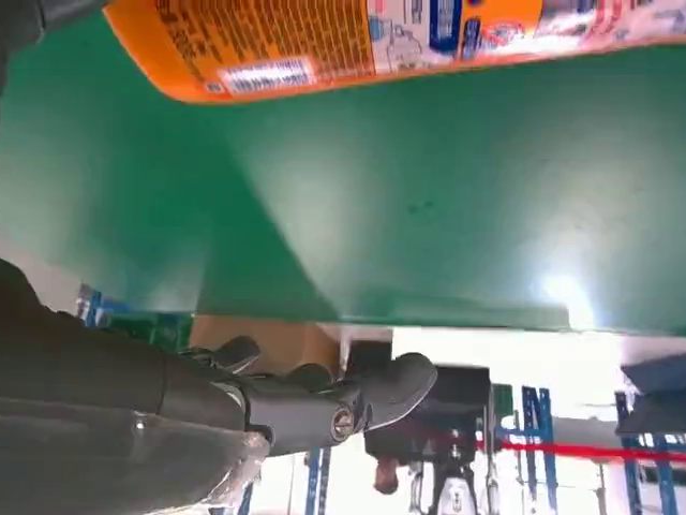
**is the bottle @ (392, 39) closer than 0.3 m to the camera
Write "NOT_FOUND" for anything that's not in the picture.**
Yes

